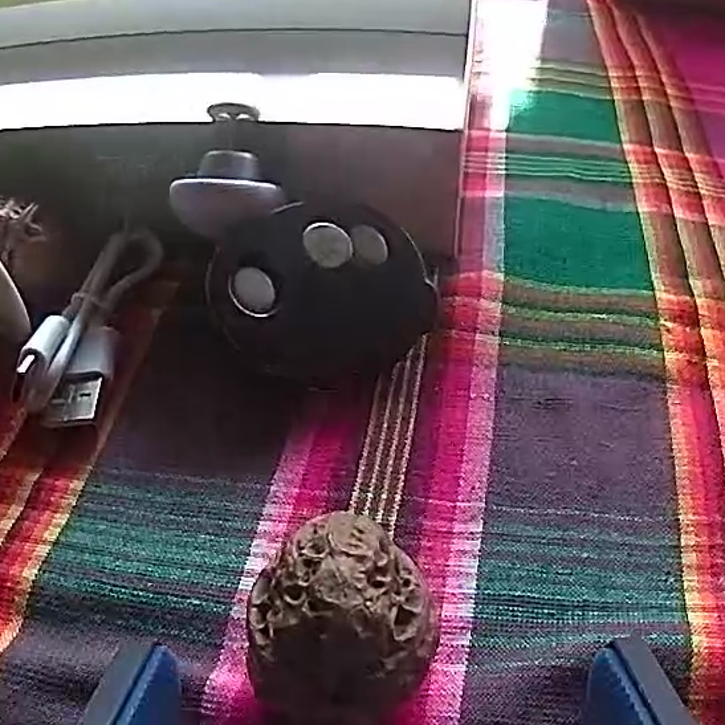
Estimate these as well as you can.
Looking at the walnut at pixel [341, 611], how wide is it (mm)?
Answer: 28 millimetres
Where along the depth axis is the walnut at pixel [341, 611], counting from the camera (mm)?
Answer: 102 millimetres
